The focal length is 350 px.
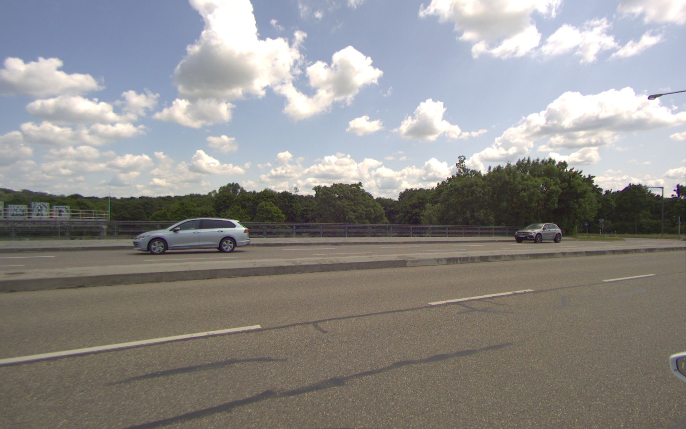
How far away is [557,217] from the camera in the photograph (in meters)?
44.7

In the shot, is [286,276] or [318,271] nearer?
[286,276]

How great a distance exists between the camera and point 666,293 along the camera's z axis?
23.4 ft

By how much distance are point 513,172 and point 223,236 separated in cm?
3549

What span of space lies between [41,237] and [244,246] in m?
11.5

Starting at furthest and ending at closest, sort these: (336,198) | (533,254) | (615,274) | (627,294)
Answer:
(336,198), (533,254), (615,274), (627,294)

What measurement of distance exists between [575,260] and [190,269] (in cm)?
1196

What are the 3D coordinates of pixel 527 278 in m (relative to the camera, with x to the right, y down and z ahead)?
(4.27, 1.38, 8.25)

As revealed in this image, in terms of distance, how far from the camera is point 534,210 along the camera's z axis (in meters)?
44.5

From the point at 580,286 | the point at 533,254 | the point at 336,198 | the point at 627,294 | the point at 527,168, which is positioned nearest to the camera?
the point at 627,294

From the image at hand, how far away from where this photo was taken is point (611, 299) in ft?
20.8

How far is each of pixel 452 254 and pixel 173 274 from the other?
8.10 m

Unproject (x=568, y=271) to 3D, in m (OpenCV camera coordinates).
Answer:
(6.00, 1.41, 9.46)

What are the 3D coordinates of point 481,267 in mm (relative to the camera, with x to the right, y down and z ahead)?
(3768, 1348, 9780)

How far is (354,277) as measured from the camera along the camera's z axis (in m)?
7.78

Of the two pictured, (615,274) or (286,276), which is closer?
(286,276)

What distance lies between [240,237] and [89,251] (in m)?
5.64

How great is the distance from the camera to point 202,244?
14874mm

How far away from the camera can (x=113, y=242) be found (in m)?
16.9

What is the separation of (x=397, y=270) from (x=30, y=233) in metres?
20.7

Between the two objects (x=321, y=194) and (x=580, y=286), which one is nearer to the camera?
(x=580, y=286)

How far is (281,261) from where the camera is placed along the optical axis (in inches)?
333

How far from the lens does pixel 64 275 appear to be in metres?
6.41
